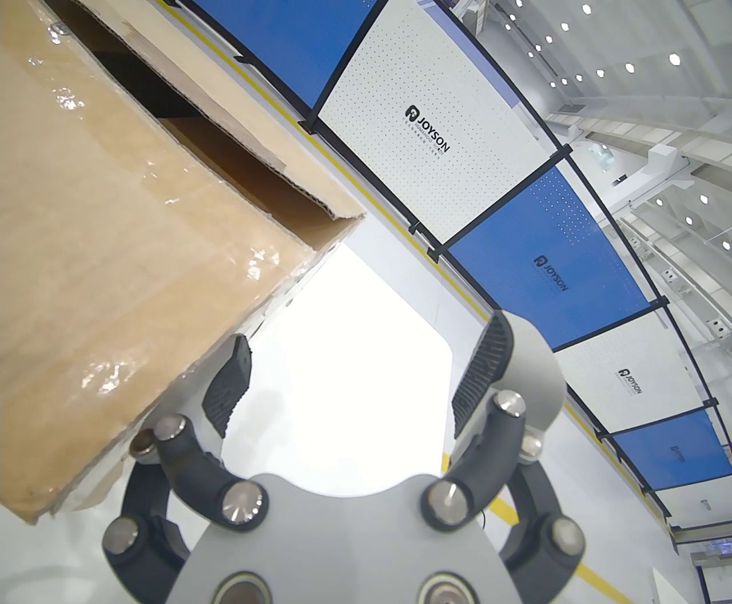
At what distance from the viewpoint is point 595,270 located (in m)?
2.108

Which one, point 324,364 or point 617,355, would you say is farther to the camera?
point 617,355

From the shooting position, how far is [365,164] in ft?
7.288

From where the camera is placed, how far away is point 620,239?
1.915 meters

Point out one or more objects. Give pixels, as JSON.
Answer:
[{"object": "box", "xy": [114, 275]}]

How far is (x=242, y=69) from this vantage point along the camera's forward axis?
6.419 ft

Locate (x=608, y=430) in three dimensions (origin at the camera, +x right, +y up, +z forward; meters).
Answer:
(2.670, -1.340, 2.752)

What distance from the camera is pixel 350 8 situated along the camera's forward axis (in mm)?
1627

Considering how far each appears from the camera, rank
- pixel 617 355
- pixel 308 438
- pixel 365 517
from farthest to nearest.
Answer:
pixel 617 355, pixel 308 438, pixel 365 517

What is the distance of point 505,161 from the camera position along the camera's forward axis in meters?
1.899

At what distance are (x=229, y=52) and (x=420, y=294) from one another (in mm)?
2341

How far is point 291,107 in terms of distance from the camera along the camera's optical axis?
2132mm

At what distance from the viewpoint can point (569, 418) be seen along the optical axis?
8.311 ft

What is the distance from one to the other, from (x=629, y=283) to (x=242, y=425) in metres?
2.929

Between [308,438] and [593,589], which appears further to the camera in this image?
[593,589]

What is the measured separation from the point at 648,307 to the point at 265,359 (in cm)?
308.7

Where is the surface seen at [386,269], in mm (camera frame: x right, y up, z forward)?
(194, 210, 1804)

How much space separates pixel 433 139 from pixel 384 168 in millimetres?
423
